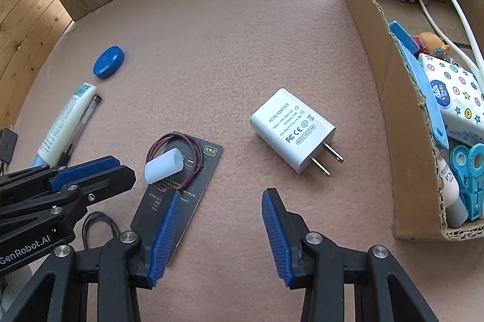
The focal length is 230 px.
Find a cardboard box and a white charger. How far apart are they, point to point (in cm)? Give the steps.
Cardboard box: pixel (382, 71), depth: about 12.0 cm
White charger: pixel (292, 134), depth: about 13.2 cm
Offset in the image plane: about 7.8 cm
Depth offset = 13.2 - 12.0 = 1.2 cm
Straight-line distance = sqrt(offset in the image plane^2 + depth offset^2) = sqrt(7.8^2 + 1.2^2) = 7.9 cm
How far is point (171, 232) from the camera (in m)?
0.091
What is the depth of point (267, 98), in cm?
17.4
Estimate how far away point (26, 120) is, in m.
0.340
